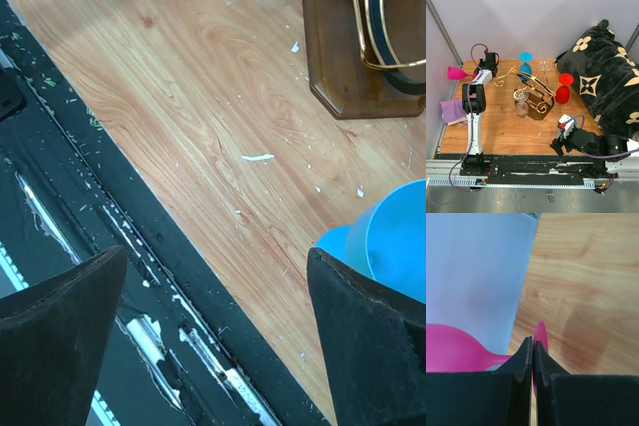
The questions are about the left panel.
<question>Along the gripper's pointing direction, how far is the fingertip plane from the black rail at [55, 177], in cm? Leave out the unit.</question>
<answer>18</answer>
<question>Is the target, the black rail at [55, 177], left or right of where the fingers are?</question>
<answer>left</answer>
